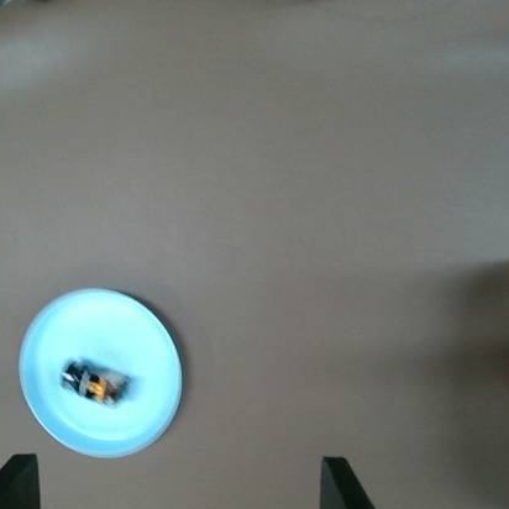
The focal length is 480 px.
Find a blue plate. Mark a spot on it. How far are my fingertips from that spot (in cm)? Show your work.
Where the fingertips would meet: at (180, 483), depth ≈ 16.4 cm
Blue plate: at (100, 328), depth ≈ 53.2 cm
Ahead = object depth − fingertip depth = 53.2 − 16.4 = 36.8 cm
Right of the fingertips ≈ -11.1 cm
Down from the fingertips ≈ -3.3 cm
Total distance = √(ahead² + right² + down²) = √(36.8² + (-11.1)² + (-3.3)²) = 38.6 cm
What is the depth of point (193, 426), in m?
0.530
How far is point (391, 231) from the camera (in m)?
0.480
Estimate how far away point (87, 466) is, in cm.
55.5
